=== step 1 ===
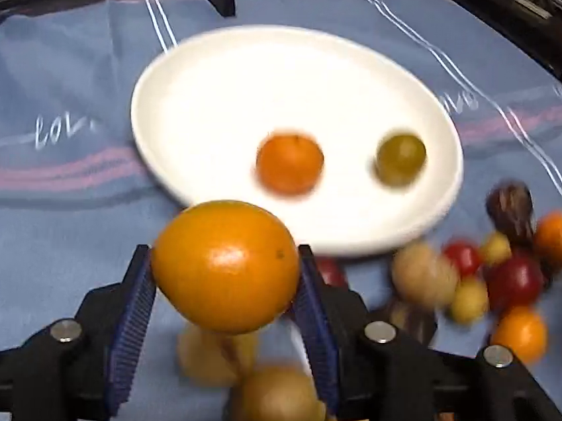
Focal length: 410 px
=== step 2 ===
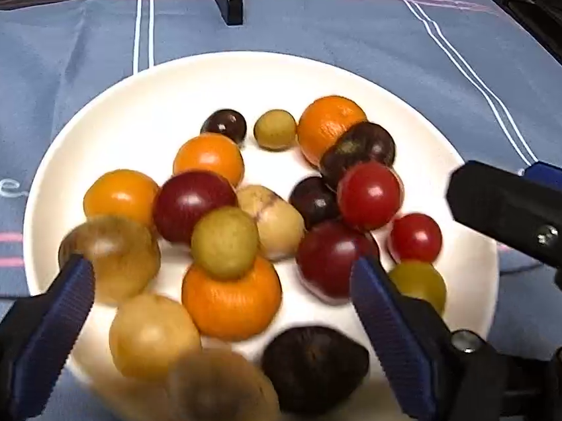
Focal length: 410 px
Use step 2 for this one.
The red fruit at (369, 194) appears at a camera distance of 6.4 inches.
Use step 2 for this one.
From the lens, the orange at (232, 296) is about 6.2 inches away.
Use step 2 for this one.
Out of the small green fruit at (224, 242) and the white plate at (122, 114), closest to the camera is the small green fruit.
